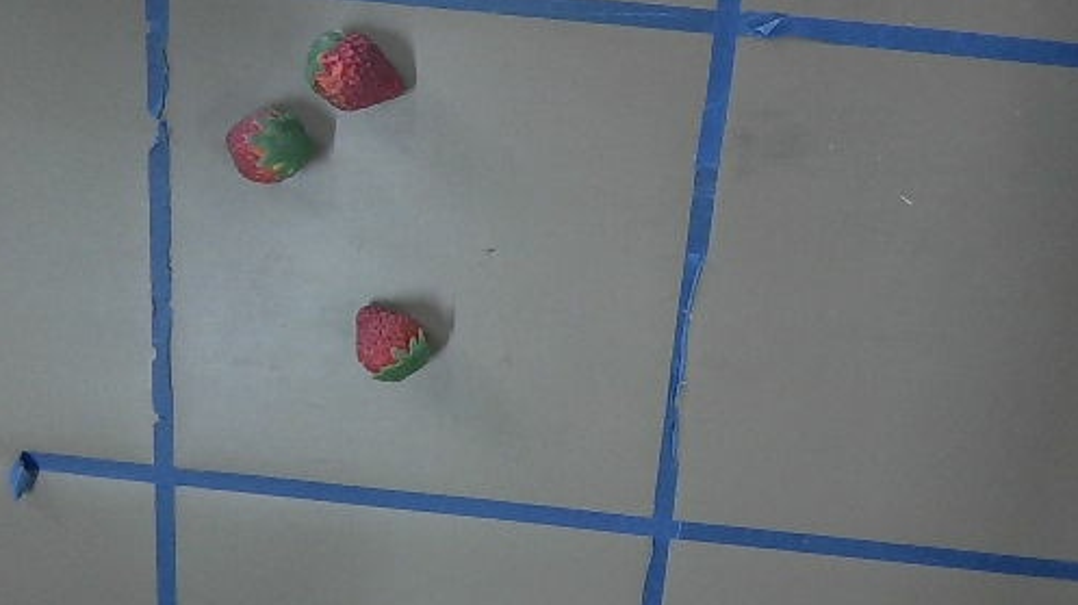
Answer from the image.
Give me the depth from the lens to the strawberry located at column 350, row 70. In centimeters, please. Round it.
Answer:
About 41 centimetres.
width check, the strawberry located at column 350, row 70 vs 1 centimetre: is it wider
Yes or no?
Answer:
Yes.
